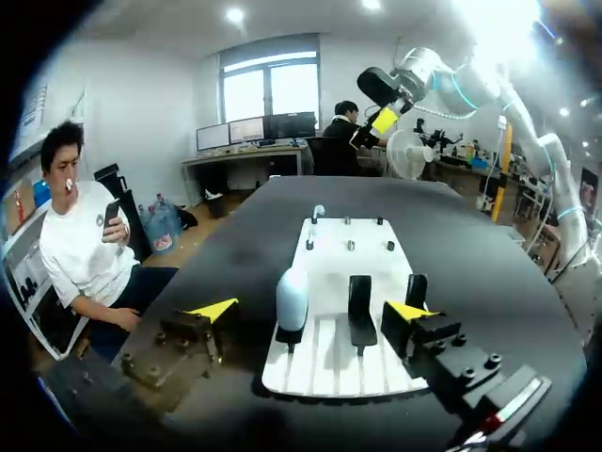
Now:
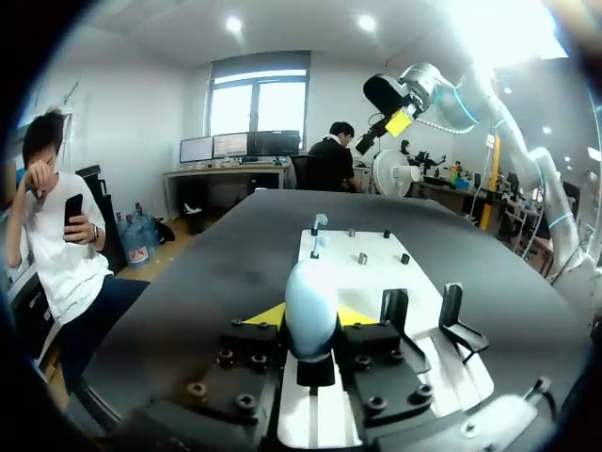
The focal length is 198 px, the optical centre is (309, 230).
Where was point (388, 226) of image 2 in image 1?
[385, 212]
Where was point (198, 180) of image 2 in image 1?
[217, 165]
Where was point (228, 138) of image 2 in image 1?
[243, 124]
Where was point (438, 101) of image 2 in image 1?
[437, 87]
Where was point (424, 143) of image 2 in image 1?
[441, 121]
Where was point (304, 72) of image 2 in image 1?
[314, 53]
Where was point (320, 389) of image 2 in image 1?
[295, 349]
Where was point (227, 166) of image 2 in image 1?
[245, 150]
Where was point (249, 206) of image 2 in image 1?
[262, 196]
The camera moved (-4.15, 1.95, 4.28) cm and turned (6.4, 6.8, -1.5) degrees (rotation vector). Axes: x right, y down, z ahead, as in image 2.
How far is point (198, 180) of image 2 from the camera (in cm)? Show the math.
In image 1: (217, 165)
Lens distortion: too large to triangulate
Depth ~ 257.9 cm
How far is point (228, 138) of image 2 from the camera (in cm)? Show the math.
In image 1: (243, 124)
Lens distortion: too large to triangulate
Depth ~ 226.5 cm
